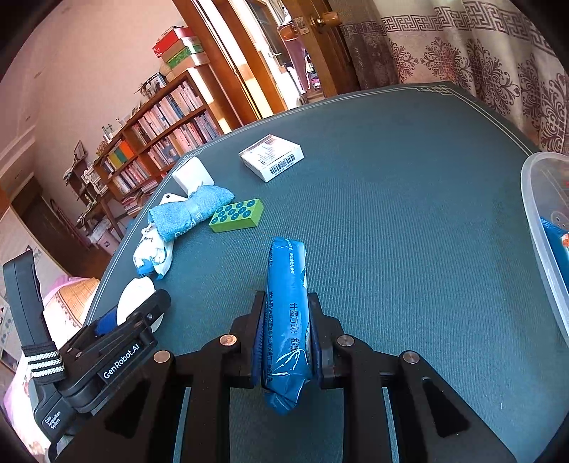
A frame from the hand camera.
**Question:** Tell me the distance from the viewpoint to the blue packet located at (x=286, y=321). Use centimeters. A rough figure will do.
**Answer:** Looks like 9 centimeters.

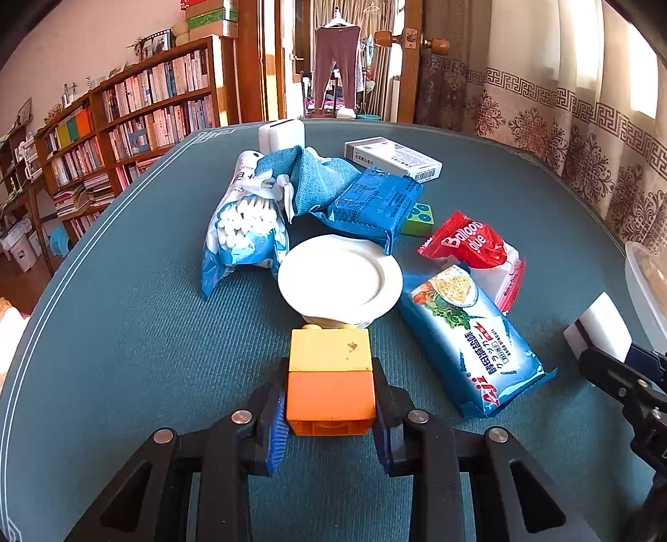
**Question:** Tell me the distance from the viewpoint to the white plate located at (x=340, y=273). Use centimeters. A rough figure will do.
**Answer:** Looks like 14 centimeters.

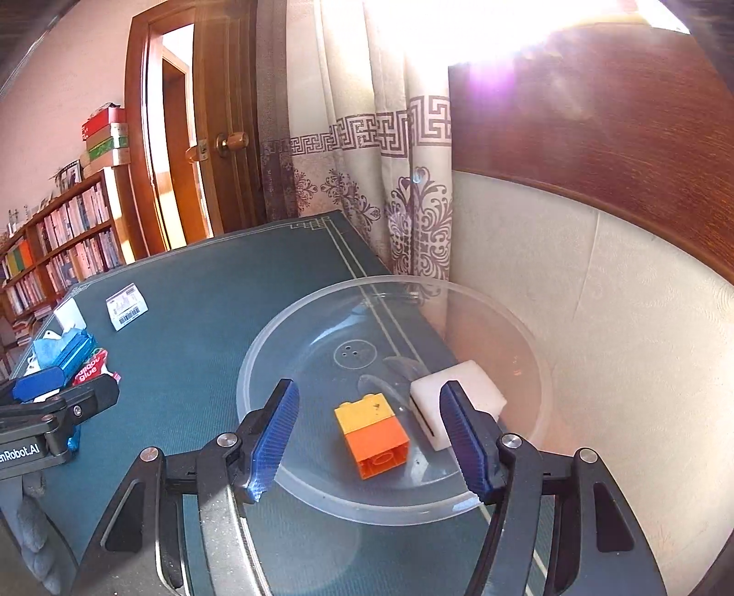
**Question:** Tell me the distance from the viewpoint to the curtain located at (x=413, y=206). Use centimeters. A rough figure will do.
**Answer:** Looks like 27 centimeters.

